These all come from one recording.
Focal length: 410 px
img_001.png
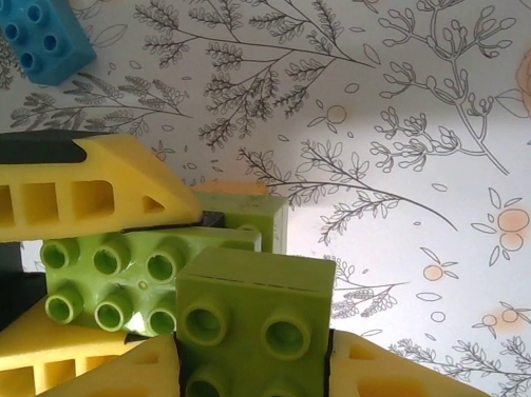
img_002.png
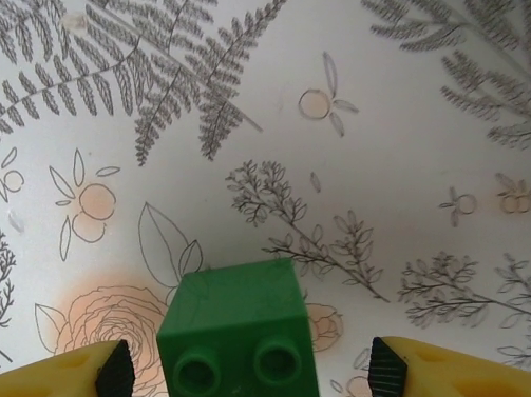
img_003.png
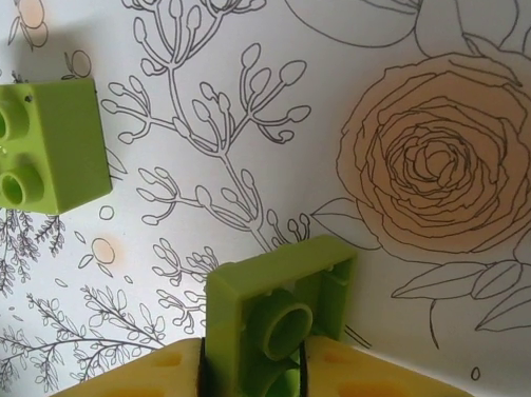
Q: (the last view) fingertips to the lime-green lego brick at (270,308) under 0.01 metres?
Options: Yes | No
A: No
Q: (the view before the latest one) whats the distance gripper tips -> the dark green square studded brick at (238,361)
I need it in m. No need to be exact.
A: 0.01 metres
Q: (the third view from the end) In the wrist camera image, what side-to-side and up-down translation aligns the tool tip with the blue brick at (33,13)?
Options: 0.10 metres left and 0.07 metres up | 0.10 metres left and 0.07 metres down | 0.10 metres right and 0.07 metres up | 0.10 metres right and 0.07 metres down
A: 0.10 metres left and 0.07 metres up
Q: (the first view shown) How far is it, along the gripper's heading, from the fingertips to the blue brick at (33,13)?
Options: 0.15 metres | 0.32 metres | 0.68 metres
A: 0.15 metres
